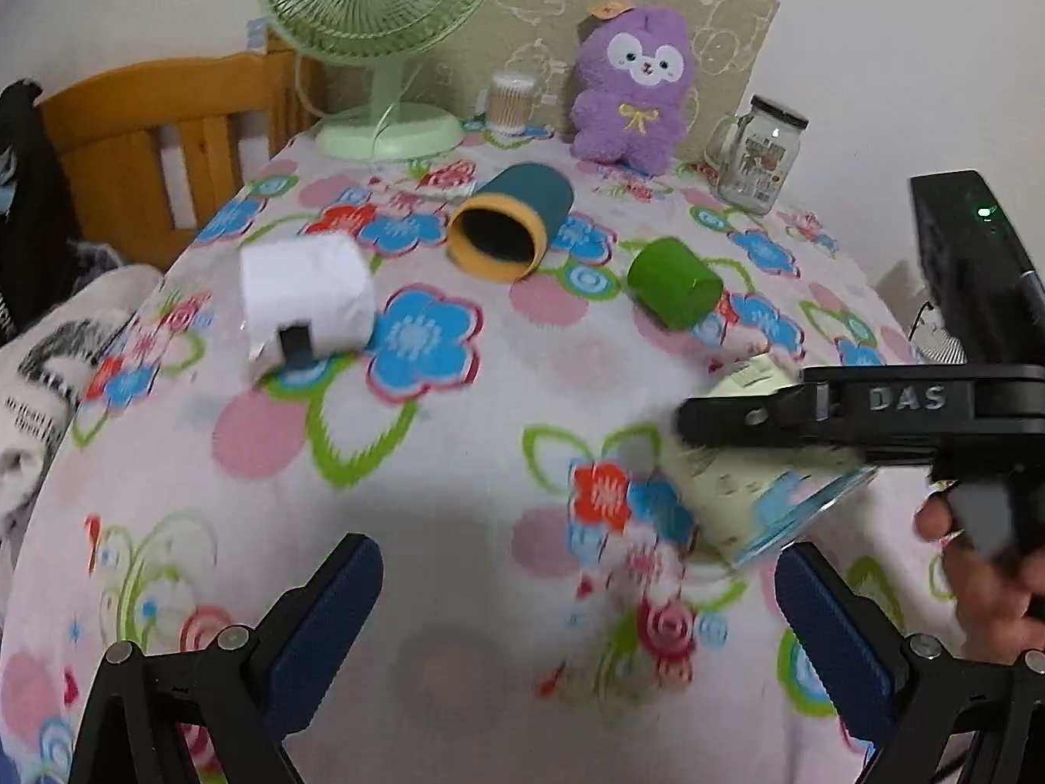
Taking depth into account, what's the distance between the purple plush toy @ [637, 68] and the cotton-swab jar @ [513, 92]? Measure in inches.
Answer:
Best guess: 5.9 in.
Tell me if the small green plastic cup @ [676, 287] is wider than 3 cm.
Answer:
Yes
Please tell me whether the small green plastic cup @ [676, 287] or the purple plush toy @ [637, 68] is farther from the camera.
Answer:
The purple plush toy, by depth.
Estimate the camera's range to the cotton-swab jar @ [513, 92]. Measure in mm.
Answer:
Its depth is about 477 mm.
